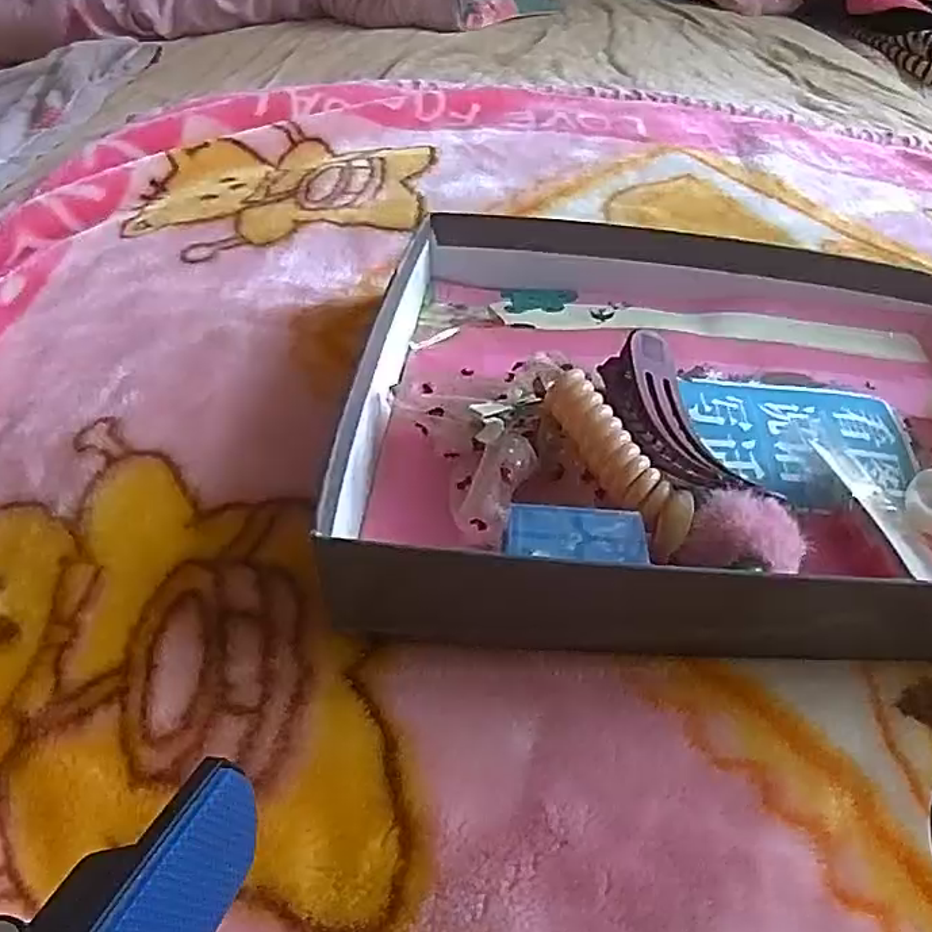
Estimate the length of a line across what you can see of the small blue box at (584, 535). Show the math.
Actual span ~ 4.3 cm
Edge pixels: (503, 530), (647, 539)
Span in the image = sqrt((647 - 503)**2 + (539 - 530)**2) = 144 px
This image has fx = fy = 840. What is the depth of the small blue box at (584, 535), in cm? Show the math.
Distance from the camera = focal length * actual span / span in the image = 840 * 4.3 / 144 = 25.1 cm
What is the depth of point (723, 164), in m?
0.604
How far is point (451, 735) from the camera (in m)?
0.223
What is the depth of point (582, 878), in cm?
19.8
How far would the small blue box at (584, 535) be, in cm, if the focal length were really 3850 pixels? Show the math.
Distance from the camera = focal length * actual span / span in the image = 3850 * 4.3 / 144 = 115.0 cm
